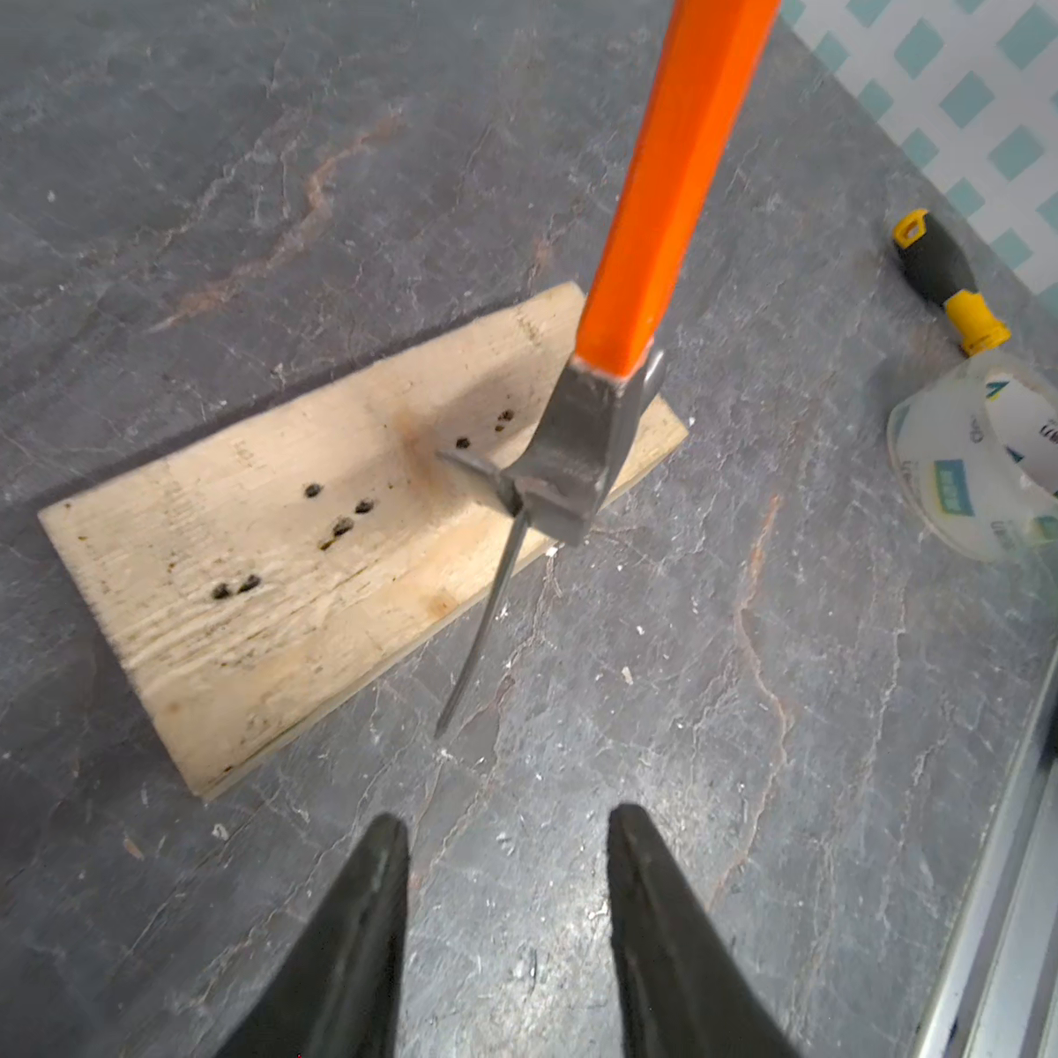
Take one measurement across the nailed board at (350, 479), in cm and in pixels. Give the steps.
Real span ≈ 8.0 cm
Endpoints: (304, 395), (434, 631)
Apparent span = √((434 - 304)² + (631 - 395)²) = 269 px
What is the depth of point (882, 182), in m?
0.480
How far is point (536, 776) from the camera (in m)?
0.206
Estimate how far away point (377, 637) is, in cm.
16.6
